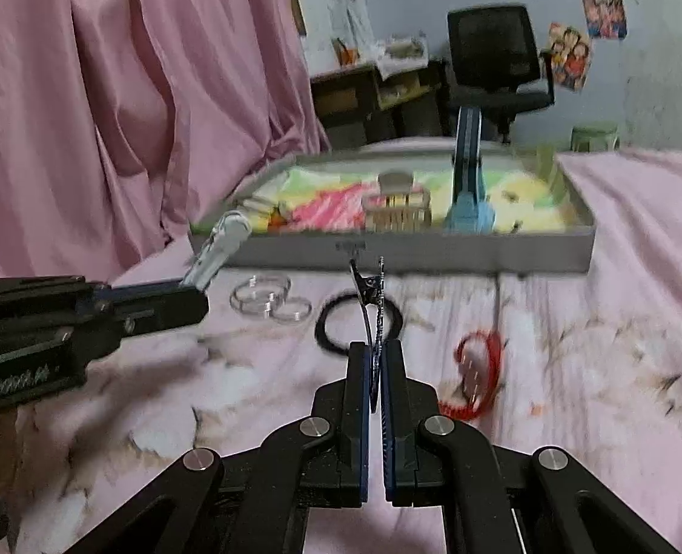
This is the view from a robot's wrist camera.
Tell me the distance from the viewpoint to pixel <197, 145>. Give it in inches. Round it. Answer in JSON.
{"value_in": 32}
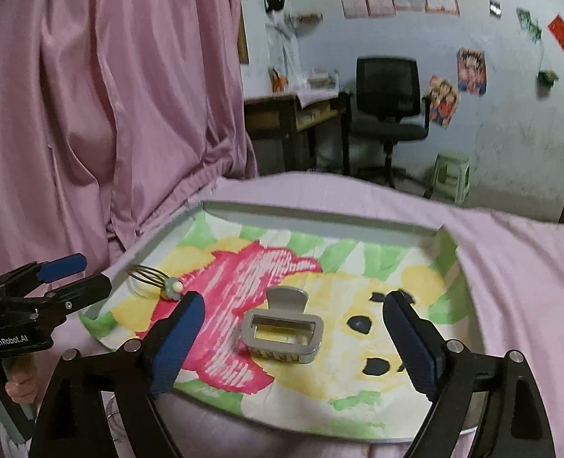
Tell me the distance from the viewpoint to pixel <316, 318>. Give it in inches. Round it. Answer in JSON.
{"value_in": 7}
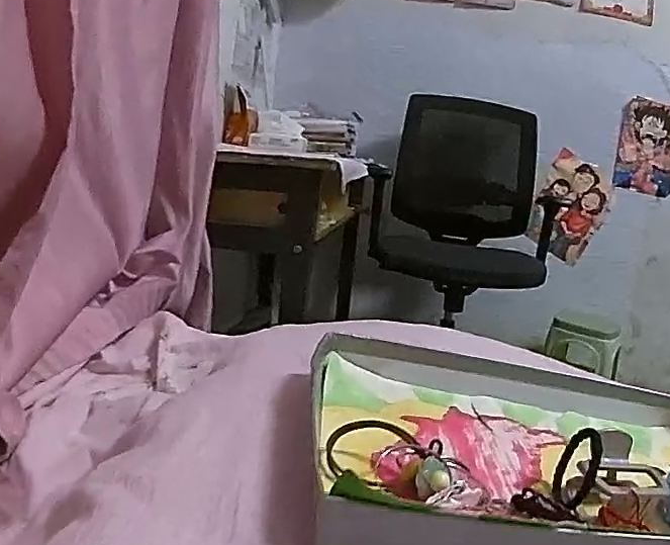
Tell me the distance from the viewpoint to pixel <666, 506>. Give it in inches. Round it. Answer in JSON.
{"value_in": 13}
